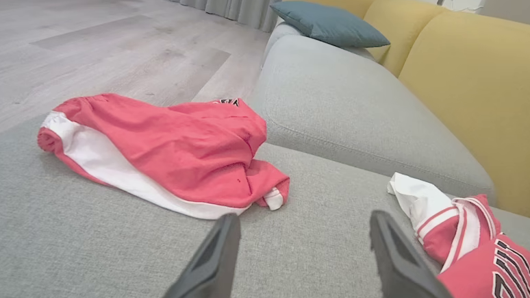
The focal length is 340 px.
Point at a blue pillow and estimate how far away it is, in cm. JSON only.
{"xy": [322, 22], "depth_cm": 154.6}
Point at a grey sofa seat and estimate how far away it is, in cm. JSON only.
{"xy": [344, 114], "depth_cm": 68.8}
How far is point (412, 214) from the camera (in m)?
0.366
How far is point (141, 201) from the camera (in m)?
0.269
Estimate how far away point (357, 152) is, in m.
0.634
